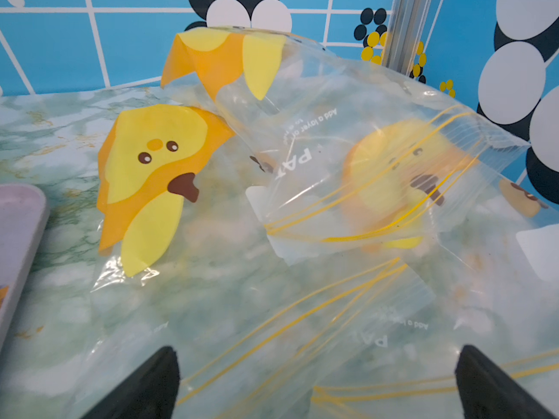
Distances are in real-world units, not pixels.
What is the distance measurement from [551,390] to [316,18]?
447 millimetres

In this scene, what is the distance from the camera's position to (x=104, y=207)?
0.613 feet

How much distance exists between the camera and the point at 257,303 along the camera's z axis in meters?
0.19

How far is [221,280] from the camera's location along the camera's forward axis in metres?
0.20

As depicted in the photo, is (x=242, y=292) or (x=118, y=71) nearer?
(x=242, y=292)

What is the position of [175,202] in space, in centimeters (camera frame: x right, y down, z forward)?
(-6.5, -0.4, 19.0)

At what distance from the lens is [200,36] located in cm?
16.8

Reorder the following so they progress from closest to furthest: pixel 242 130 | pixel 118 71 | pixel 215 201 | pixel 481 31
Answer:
pixel 242 130 < pixel 215 201 < pixel 481 31 < pixel 118 71

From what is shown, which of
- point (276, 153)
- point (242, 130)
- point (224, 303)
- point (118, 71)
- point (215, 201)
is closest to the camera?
point (276, 153)

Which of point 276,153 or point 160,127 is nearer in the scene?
point 276,153

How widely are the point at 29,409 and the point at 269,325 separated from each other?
118mm

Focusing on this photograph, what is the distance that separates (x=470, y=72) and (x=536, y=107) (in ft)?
0.34

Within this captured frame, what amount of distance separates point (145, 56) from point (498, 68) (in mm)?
424

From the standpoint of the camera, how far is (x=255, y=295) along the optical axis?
19.2 centimetres

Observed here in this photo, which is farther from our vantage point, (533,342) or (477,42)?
(477,42)

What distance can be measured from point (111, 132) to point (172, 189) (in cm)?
5.8

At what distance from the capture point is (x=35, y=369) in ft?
0.54

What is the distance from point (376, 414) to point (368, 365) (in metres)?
0.02

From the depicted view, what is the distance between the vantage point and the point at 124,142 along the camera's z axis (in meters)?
0.20

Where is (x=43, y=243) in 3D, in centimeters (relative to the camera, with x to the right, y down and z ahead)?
(-16.0, 2.1, 21.7)

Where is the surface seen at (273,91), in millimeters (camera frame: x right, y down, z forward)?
(-2, -58, 150)

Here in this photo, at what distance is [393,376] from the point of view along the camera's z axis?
0.522 feet

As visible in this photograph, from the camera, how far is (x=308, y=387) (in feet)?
0.52
